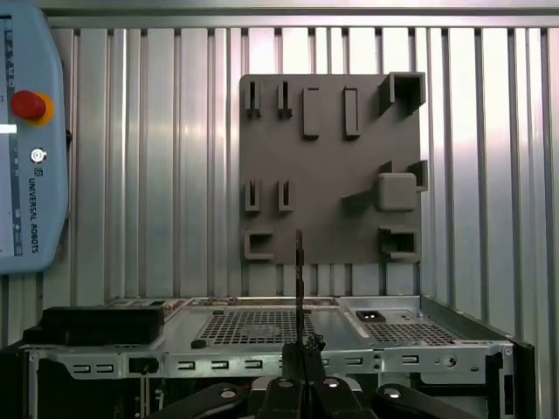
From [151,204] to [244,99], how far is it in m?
0.16

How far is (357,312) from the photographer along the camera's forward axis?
36.8cm

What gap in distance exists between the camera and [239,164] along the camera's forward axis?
395mm

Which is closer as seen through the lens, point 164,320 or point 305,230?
point 164,320

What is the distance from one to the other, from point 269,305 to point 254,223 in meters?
0.09

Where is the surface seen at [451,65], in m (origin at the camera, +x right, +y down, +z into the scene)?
(0.204, -0.176, 0.406)

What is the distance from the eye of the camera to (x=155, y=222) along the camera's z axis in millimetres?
397

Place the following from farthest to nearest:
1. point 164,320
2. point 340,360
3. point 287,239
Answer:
point 287,239, point 164,320, point 340,360

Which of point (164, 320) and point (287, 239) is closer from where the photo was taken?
point (164, 320)

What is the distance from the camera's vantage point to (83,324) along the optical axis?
252mm

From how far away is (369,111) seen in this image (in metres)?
0.40

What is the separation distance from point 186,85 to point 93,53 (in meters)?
0.12

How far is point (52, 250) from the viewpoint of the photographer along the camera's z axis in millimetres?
363

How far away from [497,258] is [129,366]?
39.6 cm

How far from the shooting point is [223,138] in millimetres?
401

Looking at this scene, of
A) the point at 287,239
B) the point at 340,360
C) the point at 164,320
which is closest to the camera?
the point at 340,360

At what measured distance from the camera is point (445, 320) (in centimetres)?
32.5

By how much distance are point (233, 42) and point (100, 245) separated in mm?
284

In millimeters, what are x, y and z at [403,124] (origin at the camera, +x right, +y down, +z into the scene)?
(143, -103, 397)

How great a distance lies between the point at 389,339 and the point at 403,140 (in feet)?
0.74

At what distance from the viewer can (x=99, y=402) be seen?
0.777ft

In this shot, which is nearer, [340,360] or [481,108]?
[340,360]

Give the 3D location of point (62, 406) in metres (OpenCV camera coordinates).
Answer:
(-0.148, 0.131, 0.232)
